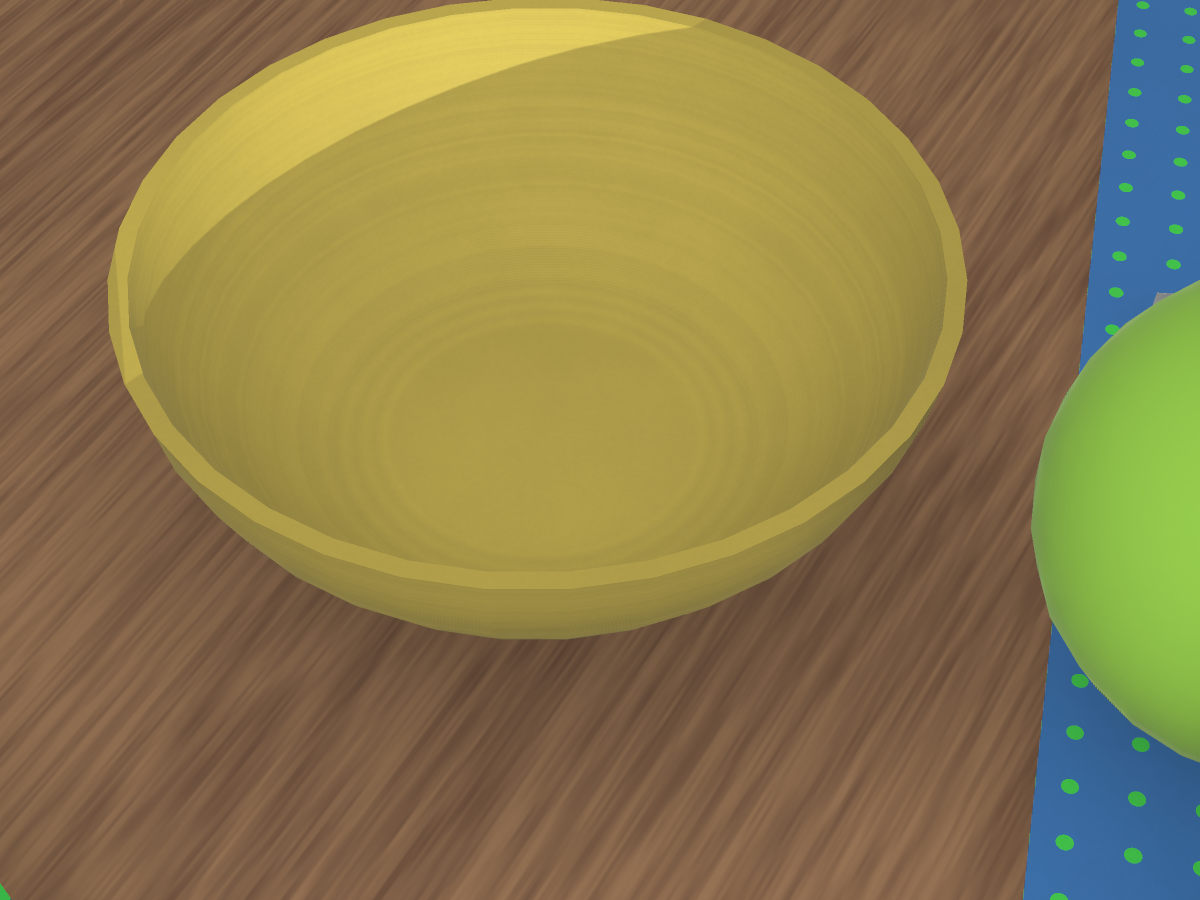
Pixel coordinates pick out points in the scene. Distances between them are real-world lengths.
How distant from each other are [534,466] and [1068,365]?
3.83 inches

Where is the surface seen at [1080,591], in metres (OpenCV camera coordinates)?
(0.066, 0.019, 0.290)

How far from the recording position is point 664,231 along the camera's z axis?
37.7cm

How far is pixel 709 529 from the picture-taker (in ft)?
1.118

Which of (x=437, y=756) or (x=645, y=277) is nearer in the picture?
(x=437, y=756)

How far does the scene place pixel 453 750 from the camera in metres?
0.318

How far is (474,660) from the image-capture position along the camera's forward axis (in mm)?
329

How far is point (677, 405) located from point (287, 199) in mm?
76

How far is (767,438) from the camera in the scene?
1.154ft

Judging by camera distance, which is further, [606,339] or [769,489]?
[606,339]

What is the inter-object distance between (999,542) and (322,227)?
12.8 centimetres

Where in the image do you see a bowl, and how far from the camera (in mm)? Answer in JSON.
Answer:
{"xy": [537, 312], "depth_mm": 375}

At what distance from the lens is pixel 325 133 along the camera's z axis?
0.366m

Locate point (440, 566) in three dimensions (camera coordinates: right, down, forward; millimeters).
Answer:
(-21, 16, 285)

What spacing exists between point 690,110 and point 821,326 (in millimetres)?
47

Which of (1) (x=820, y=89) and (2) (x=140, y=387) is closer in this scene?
(2) (x=140, y=387)

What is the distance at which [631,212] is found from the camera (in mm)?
378

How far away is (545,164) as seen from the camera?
379 mm
